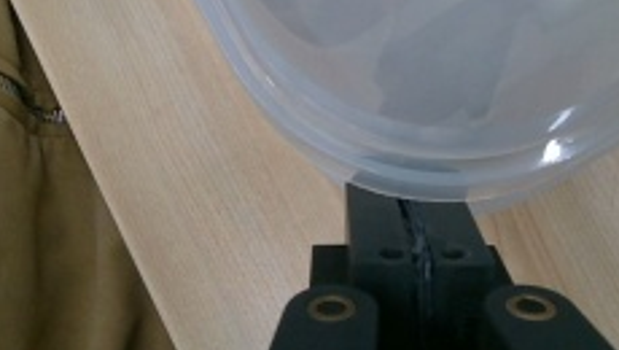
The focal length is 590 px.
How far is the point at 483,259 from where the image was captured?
7.9 cm

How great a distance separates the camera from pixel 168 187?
231 mm

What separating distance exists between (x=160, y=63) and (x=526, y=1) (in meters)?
0.14

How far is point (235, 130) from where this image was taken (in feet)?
0.74

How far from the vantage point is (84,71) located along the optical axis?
0.25 metres

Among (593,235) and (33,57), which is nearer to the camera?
(593,235)

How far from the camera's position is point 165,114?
0.23m

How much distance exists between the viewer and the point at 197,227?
0.23m

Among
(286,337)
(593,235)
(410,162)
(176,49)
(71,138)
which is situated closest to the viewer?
(286,337)

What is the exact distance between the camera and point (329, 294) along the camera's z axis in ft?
0.24

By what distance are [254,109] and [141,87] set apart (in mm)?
49

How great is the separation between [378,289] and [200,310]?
0.15 metres

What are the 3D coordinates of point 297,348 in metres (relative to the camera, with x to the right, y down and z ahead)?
(-0.001, 0.019, 0.064)

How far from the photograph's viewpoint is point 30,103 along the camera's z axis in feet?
0.85

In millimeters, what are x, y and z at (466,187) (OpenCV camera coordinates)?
(30, 2, 111)

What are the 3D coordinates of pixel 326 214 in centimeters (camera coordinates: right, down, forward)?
(0.7, 1.4, 21.4)

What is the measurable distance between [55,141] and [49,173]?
17mm

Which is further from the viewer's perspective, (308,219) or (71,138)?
(71,138)

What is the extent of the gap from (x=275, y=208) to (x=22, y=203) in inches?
3.85

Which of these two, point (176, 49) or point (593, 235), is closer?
point (593, 235)

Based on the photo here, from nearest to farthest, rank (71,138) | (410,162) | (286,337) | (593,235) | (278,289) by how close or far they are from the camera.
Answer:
(286,337), (410,162), (593,235), (278,289), (71,138)

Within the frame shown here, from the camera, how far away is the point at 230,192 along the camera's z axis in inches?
8.82
